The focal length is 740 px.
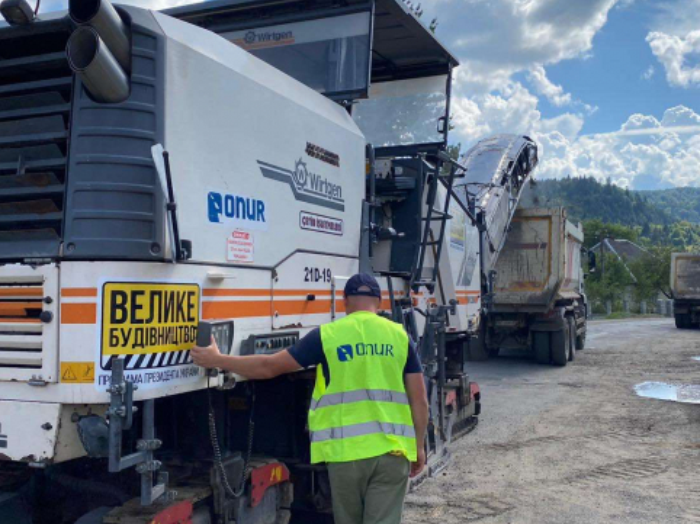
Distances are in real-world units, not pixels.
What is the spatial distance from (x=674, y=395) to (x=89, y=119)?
975 centimetres

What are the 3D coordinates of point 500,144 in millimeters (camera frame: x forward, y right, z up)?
(14081, 2864, 2238)

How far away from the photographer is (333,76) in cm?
528

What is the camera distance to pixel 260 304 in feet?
13.4

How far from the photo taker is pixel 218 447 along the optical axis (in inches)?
162

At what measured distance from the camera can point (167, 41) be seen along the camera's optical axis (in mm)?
3436

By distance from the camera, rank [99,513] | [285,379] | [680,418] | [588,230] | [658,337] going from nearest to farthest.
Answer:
[99,513] < [285,379] < [680,418] < [658,337] < [588,230]

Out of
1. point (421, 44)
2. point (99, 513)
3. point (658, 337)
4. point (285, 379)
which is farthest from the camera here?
point (658, 337)

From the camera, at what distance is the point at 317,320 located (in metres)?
4.70

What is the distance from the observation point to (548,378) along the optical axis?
41.9 ft

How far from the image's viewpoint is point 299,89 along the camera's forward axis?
4.71 metres

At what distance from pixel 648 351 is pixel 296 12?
554 inches

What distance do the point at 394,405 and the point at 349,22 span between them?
9.65ft

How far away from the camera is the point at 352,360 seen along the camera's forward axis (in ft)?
11.4

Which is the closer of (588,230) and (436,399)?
(436,399)

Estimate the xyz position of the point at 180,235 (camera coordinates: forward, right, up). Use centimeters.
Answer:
(343, -77, 12)

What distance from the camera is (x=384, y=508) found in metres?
3.44

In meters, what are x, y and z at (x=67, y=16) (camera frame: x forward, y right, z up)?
(3.39, -1.26, 1.10)

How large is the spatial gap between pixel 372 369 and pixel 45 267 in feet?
4.95

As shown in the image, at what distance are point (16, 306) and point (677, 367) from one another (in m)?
13.2

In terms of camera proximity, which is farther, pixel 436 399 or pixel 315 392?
pixel 436 399

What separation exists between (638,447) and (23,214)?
6.36 metres

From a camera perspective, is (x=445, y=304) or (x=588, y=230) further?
(x=588, y=230)
